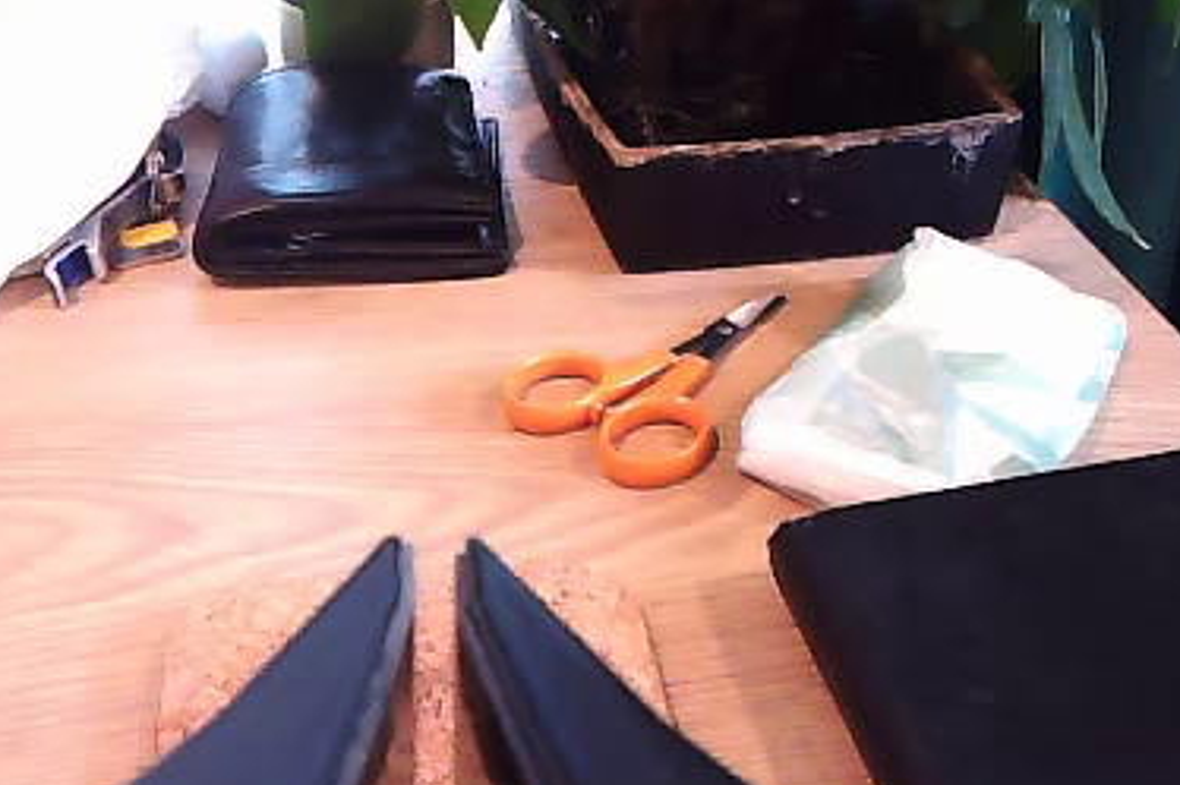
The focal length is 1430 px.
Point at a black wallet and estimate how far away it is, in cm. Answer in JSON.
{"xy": [358, 171], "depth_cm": 43.3}
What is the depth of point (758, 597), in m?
0.309
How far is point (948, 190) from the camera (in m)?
0.415
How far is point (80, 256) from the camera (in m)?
0.434
